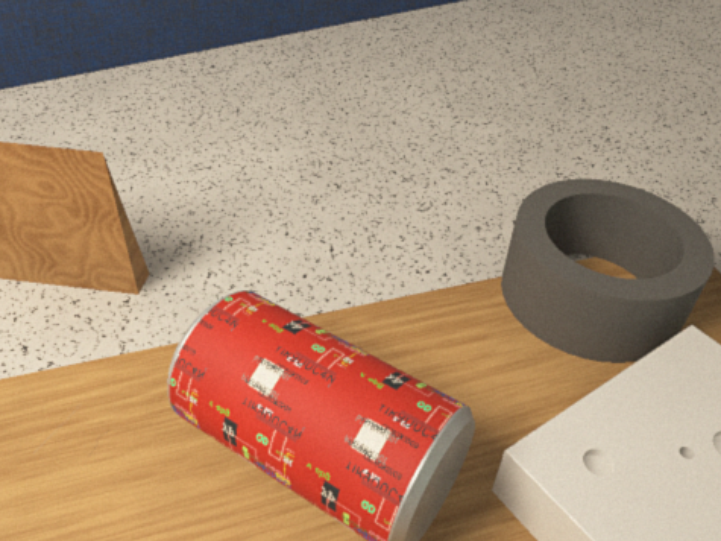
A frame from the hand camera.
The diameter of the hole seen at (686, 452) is 6 millimeters.
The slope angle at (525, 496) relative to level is 90 degrees.
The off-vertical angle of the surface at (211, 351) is 58 degrees.
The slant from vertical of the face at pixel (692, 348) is 90 degrees.
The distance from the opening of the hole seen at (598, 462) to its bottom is 5 millimeters.
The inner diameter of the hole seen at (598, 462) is 13 millimeters.
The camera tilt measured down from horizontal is 42 degrees.
